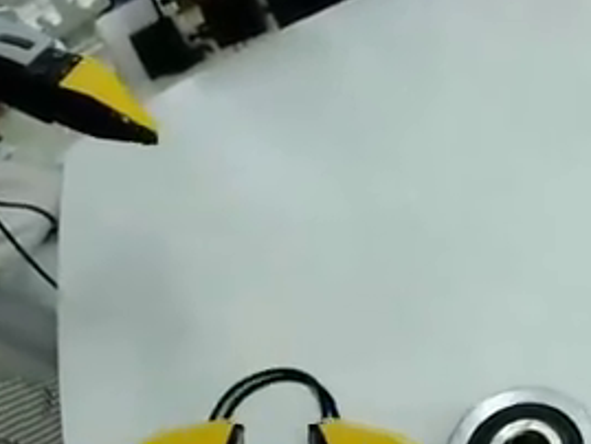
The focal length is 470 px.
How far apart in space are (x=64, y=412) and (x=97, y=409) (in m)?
0.020

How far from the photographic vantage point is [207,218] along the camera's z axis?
0.259 metres

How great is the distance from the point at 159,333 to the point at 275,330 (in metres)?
0.057

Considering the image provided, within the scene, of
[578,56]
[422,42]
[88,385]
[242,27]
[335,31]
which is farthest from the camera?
[242,27]

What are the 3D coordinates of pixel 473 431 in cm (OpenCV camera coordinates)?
(4.6, 5.5, 10.6)

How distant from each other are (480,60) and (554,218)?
0.170 meters

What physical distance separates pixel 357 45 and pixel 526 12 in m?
0.158

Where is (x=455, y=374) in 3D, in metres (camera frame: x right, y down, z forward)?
(0.052, 0.050, 0.139)

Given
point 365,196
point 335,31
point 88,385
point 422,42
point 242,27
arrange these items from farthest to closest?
1. point 242,27
2. point 335,31
3. point 422,42
4. point 365,196
5. point 88,385

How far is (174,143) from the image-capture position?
359mm

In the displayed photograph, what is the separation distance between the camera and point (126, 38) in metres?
2.546

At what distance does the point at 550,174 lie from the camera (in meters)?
0.189

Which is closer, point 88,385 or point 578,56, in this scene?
point 88,385

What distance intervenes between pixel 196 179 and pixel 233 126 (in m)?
0.066

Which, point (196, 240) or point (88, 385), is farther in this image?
point (196, 240)

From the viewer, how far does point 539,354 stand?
131 mm

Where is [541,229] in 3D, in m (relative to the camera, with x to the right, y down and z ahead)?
(0.099, 0.004, 0.169)

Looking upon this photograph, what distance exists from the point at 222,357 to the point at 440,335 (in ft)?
0.275

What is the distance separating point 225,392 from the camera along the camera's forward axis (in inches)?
6.47

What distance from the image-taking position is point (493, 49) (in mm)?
302

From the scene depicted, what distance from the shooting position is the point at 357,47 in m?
0.393

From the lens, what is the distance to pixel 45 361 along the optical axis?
0.241 m

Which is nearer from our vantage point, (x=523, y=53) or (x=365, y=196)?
(x=365, y=196)
